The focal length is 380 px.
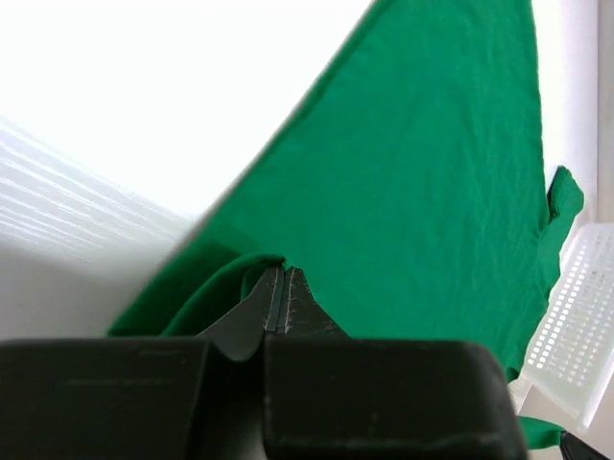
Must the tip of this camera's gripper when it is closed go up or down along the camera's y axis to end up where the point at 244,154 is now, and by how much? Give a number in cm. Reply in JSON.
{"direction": "up", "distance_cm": 5.0}

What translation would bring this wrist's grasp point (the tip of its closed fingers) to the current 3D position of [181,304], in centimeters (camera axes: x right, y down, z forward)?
(-4.3, 1.2, 0.3)

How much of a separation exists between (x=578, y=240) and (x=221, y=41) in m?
0.692

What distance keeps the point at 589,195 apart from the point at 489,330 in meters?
0.337

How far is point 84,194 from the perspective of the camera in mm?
124

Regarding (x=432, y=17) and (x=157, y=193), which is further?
(x=432, y=17)

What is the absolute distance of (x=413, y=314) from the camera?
30.3cm

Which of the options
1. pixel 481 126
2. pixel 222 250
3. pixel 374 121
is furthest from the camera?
pixel 481 126

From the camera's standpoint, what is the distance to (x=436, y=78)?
0.231 metres

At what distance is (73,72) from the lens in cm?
11.3

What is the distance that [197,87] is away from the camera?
0.455 feet

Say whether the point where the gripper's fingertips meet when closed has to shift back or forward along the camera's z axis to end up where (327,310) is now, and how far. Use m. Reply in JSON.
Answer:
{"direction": "forward", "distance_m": 0.074}

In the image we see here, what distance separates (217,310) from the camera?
15.8 cm

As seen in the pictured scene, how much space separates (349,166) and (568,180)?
41.5 centimetres

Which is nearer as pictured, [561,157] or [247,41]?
[247,41]

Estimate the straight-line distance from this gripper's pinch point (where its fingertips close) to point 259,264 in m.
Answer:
0.024

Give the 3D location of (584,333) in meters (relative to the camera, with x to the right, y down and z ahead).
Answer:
(0.420, 0.148, 0.548)

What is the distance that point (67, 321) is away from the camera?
131mm

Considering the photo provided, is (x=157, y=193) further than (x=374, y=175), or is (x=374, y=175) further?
(x=374, y=175)

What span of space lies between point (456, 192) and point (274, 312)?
0.239 m

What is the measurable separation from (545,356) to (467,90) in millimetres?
494

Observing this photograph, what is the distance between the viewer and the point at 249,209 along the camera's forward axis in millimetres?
165

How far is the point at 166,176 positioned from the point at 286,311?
76 millimetres

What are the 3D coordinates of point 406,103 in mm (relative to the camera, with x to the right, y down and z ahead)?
(62, -76, 219)

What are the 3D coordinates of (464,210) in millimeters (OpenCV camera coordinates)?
(137, -19, 311)

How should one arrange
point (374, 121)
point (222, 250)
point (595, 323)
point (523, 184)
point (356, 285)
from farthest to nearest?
point (595, 323), point (523, 184), point (356, 285), point (374, 121), point (222, 250)

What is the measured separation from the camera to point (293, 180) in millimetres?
177
